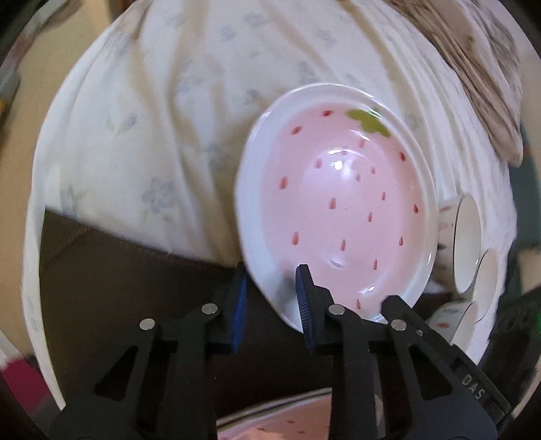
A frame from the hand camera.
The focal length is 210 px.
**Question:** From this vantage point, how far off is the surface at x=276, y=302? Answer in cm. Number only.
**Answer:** 11.2

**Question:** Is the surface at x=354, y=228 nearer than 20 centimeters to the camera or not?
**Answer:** Yes

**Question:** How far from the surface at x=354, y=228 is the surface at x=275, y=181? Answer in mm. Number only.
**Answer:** 75

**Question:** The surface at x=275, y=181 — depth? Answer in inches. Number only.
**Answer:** 5.2

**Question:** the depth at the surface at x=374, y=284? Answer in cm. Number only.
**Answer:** 15.9

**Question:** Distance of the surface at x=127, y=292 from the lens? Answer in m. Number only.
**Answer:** 0.100

